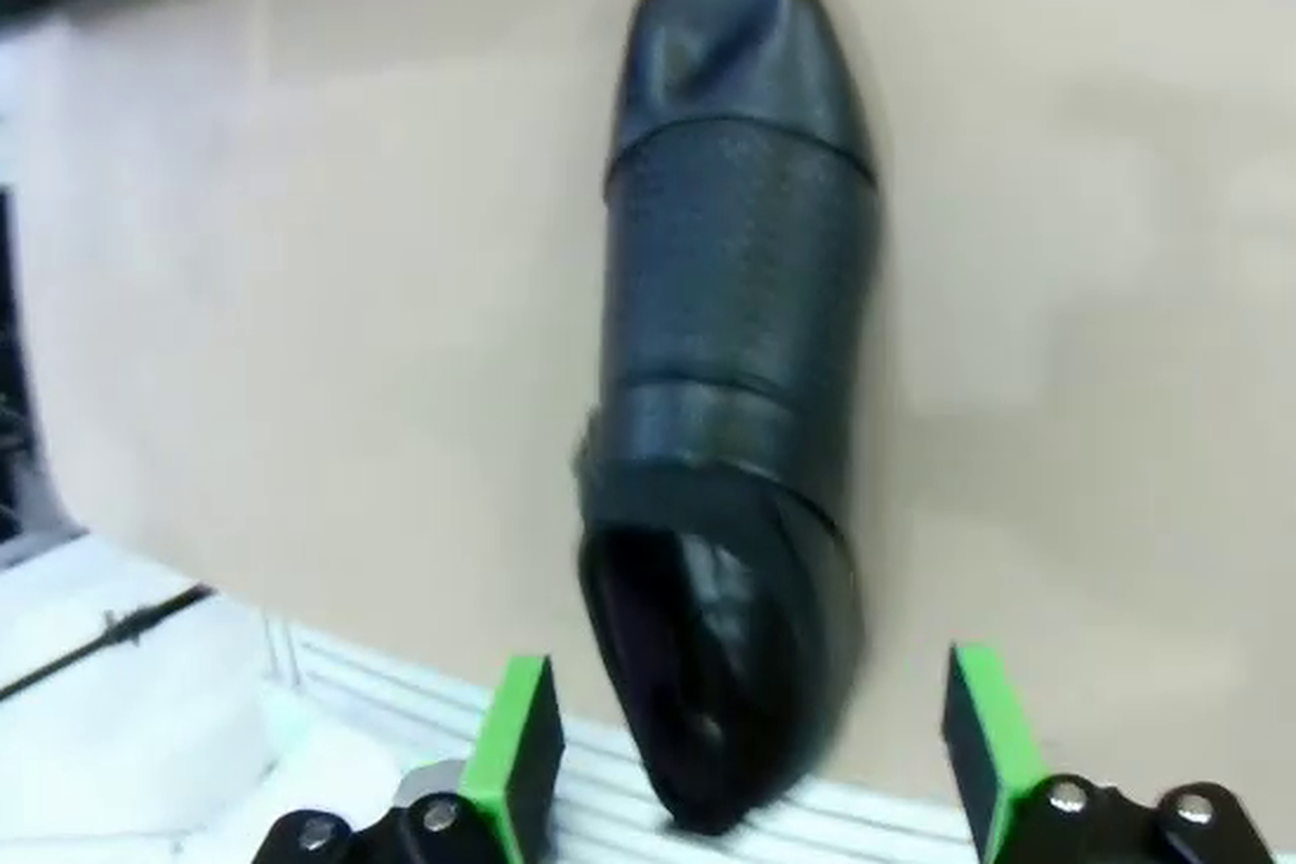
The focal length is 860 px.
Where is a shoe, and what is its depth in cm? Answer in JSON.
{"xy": [717, 573], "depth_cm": 20.8}
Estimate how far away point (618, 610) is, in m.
0.221
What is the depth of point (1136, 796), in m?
0.281
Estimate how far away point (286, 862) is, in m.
0.094
